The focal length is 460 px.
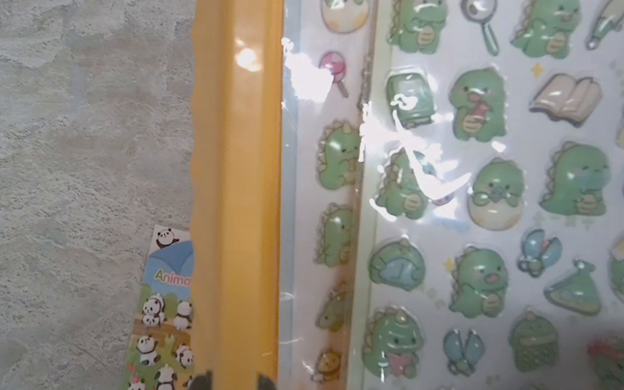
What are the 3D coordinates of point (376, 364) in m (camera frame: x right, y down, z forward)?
(0.018, 0.047, 0.152)

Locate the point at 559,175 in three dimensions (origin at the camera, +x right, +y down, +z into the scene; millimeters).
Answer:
(66, -6, 139)

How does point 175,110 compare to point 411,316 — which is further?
point 175,110

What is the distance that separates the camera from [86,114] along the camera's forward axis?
0.240m

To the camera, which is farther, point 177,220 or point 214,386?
point 177,220

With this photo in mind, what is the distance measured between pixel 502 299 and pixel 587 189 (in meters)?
0.037

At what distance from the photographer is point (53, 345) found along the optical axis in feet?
0.659

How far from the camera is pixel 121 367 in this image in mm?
208

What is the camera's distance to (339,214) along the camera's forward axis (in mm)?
139

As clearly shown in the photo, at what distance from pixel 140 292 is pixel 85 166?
0.069 meters

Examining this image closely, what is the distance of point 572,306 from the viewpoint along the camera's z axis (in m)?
0.149

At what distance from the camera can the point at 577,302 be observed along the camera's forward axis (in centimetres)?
15.0

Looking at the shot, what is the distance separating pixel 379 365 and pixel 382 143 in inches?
2.51

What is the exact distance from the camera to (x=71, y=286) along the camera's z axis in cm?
21.1

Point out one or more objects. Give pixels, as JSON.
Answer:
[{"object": "storage box", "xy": [243, 56]}]

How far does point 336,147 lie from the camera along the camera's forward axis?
0.133 m

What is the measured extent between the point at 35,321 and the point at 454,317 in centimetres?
17.5
